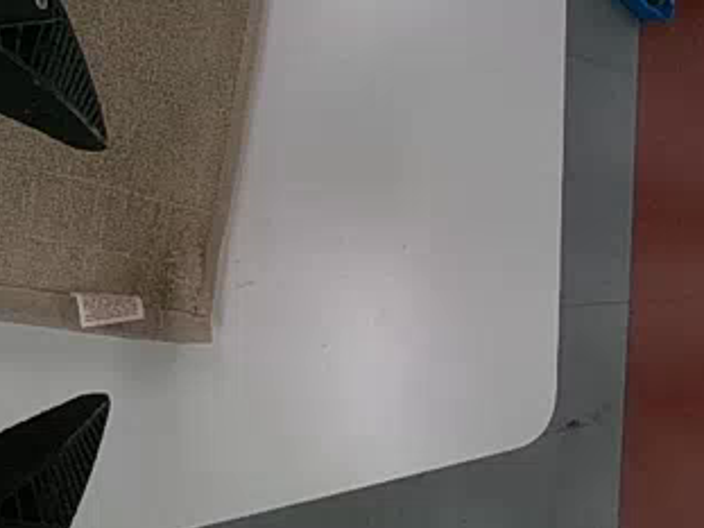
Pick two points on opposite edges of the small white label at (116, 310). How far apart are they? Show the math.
Actual size ≈ 2.8 cm
Endpoints: (78, 310), (143, 310)
Apparent size = 143 − 78 = 65 px
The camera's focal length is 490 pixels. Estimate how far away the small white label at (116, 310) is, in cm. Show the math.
Depth = focal length × actual size / apparent size = 490 × 2.8 / 65 = 21.1 cm
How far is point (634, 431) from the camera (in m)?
1.86
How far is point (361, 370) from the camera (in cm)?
31.8
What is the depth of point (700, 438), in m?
2.06
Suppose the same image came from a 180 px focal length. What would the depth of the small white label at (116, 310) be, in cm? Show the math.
Depth = focal length × actual size / apparent size = 180 × 2.8 / 65 = 7.8 cm
